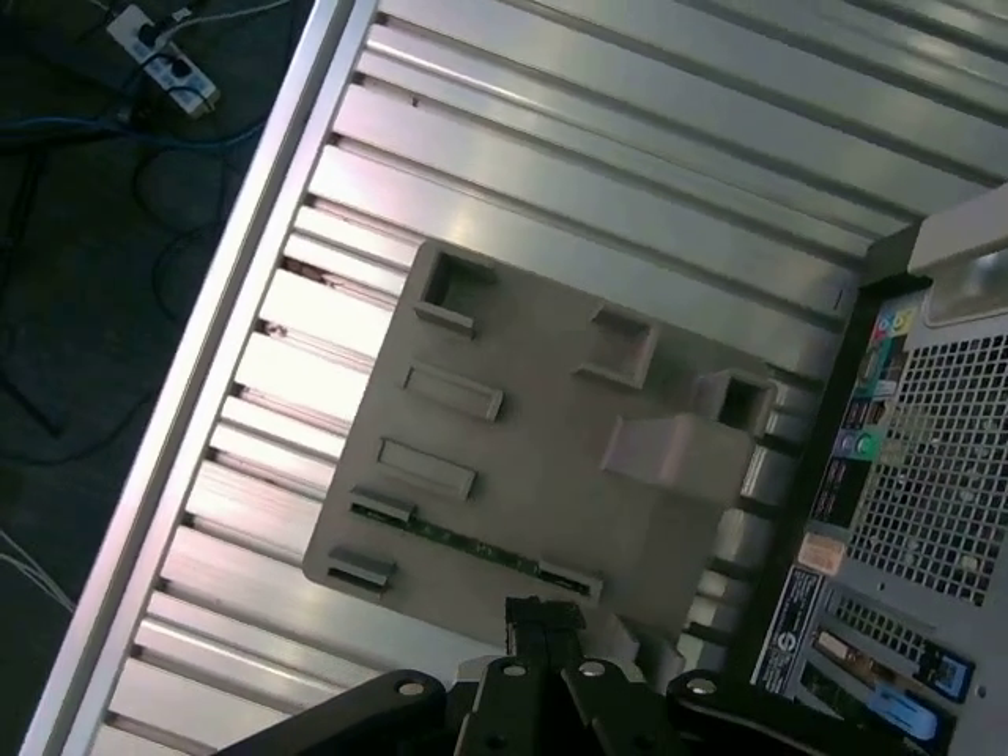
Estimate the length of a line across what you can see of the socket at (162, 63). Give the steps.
True span ~ 7.3 cm
Opposite edges: (150, 76), (178, 49)
Span in pixels = sqrt((178 - 150)**2 + (76 - 49)**2) = 39 px
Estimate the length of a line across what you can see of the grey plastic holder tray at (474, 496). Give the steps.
True span ~ 21.5 cm
Opposite edges: (362, 404), (713, 534)
Span in pixels = sqrt((713 - 362)**2 + (534 - 404)**2) = 374 px
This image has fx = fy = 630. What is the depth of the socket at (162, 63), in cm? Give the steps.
Distance = focal length * true span / span in pixels = 630 * 7.3 / 39 = 117.9 cm
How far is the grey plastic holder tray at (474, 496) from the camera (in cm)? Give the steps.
Distance = focal length * true span / span in pixels = 630 * 21.5 / 374 = 36.2 cm
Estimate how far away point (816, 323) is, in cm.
37.4
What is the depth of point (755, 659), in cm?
34.6
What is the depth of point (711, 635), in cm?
36.1
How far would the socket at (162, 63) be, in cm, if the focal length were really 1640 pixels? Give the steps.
Distance = focal length * true span / span in pixels = 1640 * 7.3 / 39 = 307.0 cm
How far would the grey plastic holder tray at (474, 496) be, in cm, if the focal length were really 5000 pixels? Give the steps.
Distance = focal length * true span / span in pixels = 5000 * 21.5 / 374 = 287.4 cm
